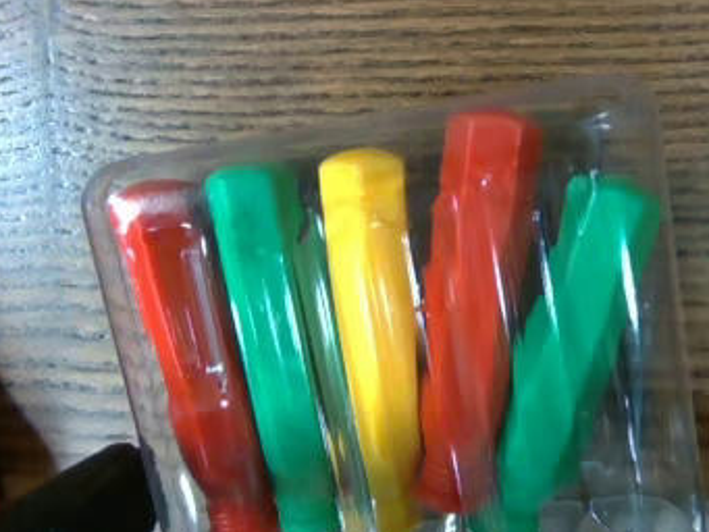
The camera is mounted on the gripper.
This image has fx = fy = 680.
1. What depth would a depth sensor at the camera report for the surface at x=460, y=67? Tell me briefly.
From the viewpoint of this photo, the surface at x=460, y=67 is 96 millimetres away.
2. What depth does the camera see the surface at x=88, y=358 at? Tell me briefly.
The z-distance from the camera to the surface at x=88, y=358 is 114 millimetres.
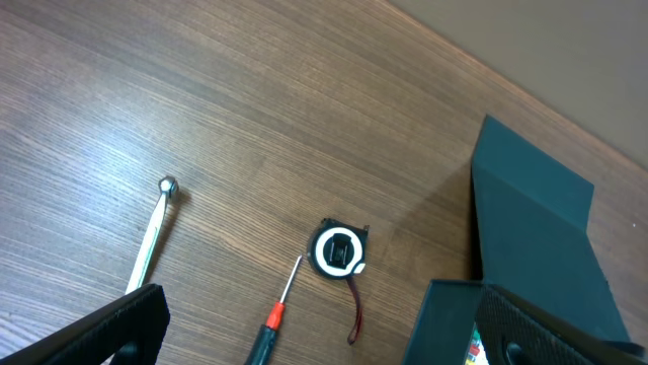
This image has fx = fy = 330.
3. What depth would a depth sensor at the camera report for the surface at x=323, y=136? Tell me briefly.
From the viewpoint of this photo, the surface at x=323, y=136 is 373 millimetres away.
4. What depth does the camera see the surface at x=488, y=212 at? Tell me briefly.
The z-distance from the camera to the surface at x=488, y=212 is 384 millimetres.
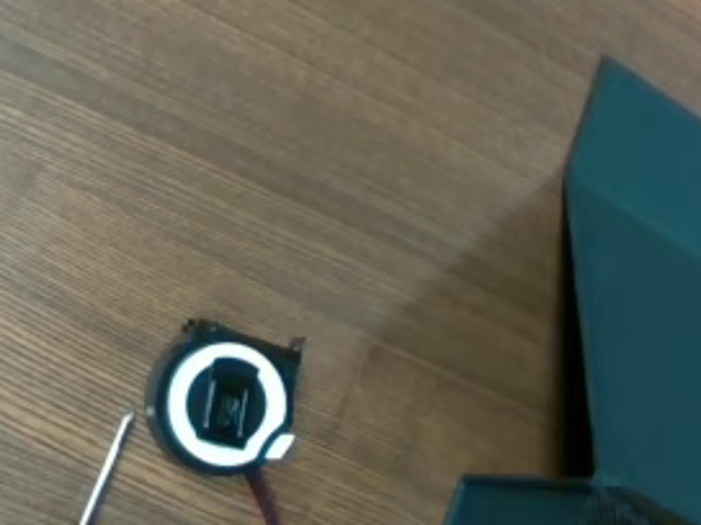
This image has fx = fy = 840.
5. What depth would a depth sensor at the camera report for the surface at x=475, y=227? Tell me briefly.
From the viewpoint of this photo, the surface at x=475, y=227 is 420 millimetres away.
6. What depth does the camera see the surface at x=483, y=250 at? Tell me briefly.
The z-distance from the camera to the surface at x=483, y=250 is 420 millimetres.
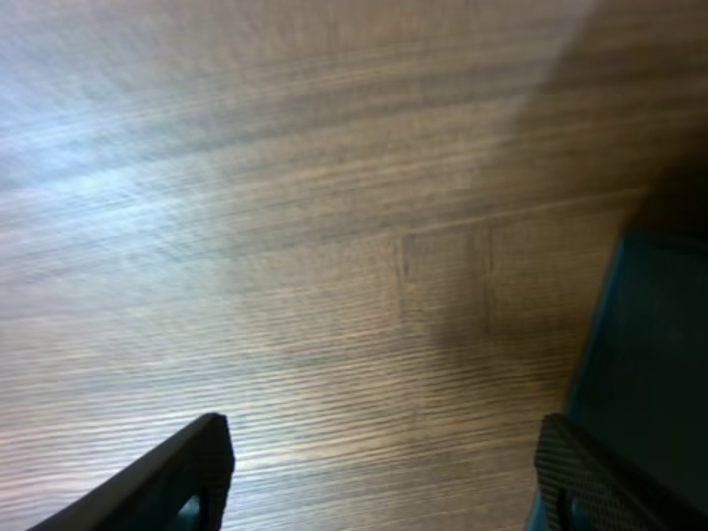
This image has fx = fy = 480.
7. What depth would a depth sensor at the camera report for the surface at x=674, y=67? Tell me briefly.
From the viewpoint of this photo, the surface at x=674, y=67 is 182 millimetres away.
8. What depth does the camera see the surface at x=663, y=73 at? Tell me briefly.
The z-distance from the camera to the surface at x=663, y=73 is 183 millimetres.
